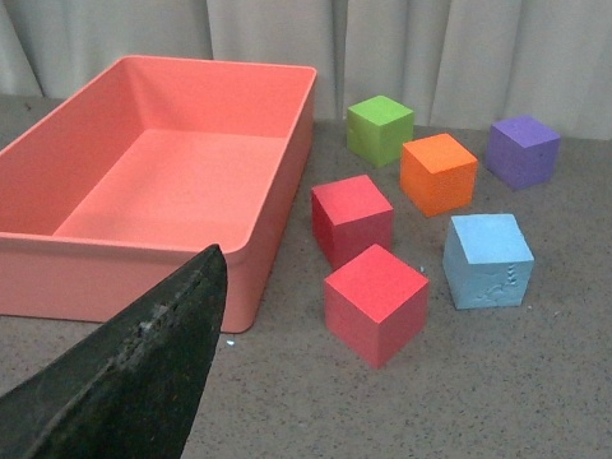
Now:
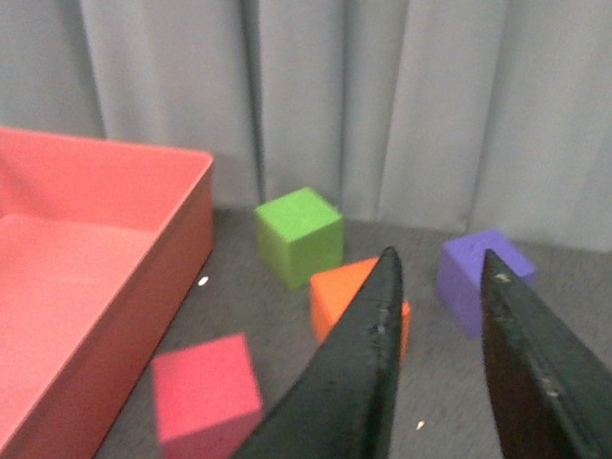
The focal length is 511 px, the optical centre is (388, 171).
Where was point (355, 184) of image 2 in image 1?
[412, 96]
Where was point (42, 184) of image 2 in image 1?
[179, 99]
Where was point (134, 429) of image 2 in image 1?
[293, 245]
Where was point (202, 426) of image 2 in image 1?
[358, 218]
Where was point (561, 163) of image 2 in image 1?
[572, 69]
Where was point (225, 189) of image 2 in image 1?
[310, 105]
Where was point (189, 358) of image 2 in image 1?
[335, 188]
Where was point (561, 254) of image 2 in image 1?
[574, 141]
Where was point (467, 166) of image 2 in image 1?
[500, 76]
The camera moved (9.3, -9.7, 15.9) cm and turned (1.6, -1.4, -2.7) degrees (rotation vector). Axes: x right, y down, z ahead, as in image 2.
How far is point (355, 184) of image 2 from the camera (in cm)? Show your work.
Same point in image 1: (412, 96)
Lens distortion: small
With the camera's turn undone = (412, 96) rotated by (-1.6, 1.4, 2.7) degrees = (428, 112)
Parallax in x = 428 - 355 = 73 px
Pixels from centre = 428 - 388 = 40 px
Depth = (focal length × move right - pixels from centre × move ahead) / parallax = (511 × 9.3 - 40 × 15.9) / 73 = (4752.3 - 636) / 73 = 4116.3 / 73 = 56.4 cm
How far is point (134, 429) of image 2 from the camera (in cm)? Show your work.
Same point in image 1: (293, 245)
Lens distortion: small
With the camera's turn undone = (293, 245) rotated by (-1.6, 1.4, 2.7) degrees = (302, 255)
Parallax in y = 255 - 429 = -174 px
Pixels from centre = 255 - 171 = 84 px
Depth = (focal length × move down - pixels from centre × move ahead) / parallax = (511 × (-9.7) - 84 × 15.9) / (-174) = (-4956.7 - 1335.6) / (-174) = -6292.3 / (-174) = 36.2 cm
